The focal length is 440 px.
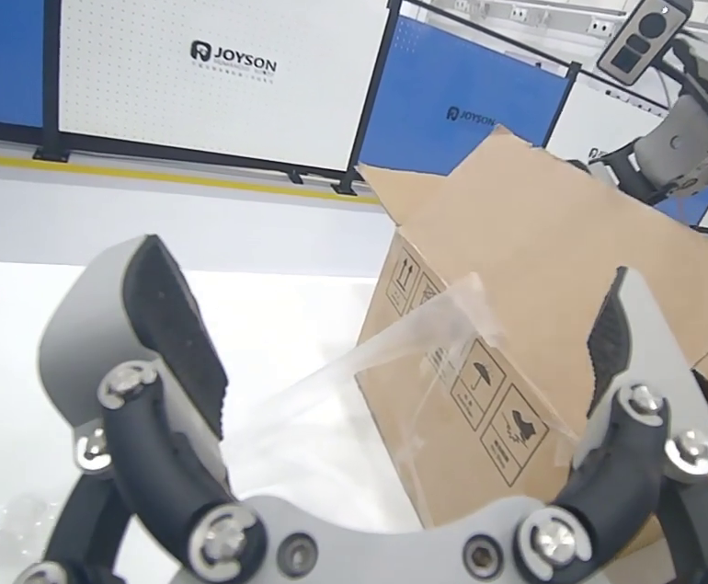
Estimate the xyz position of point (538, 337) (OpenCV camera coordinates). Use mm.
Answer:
(111, 28, 259)

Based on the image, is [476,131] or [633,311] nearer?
[633,311]

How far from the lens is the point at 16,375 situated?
1.149ft

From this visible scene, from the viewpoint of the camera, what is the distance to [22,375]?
352mm

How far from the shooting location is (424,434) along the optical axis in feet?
1.084

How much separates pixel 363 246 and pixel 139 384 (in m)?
2.145

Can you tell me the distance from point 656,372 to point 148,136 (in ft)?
8.123

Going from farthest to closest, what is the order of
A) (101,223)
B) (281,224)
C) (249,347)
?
(281,224) → (101,223) → (249,347)

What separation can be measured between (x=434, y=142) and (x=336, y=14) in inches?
39.80

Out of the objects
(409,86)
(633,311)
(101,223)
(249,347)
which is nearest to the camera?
(633,311)

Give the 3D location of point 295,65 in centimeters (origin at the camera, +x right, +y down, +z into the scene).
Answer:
(-30.8, -116.9, 218.7)

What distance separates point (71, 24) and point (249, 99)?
2.627 ft

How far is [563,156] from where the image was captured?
3.240 m

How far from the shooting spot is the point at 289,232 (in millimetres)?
2102

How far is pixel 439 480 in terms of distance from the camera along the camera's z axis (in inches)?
12.36

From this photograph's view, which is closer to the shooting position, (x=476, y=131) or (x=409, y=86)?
(x=409, y=86)

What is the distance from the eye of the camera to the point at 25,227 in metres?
1.582

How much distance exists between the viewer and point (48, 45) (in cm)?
178.6

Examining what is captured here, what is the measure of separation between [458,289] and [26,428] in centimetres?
31.3

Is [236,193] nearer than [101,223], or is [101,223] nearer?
[101,223]

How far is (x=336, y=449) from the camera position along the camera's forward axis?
373mm

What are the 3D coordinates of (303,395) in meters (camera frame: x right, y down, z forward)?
(-0.044, 0.092, 0.409)

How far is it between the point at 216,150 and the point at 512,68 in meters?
1.909
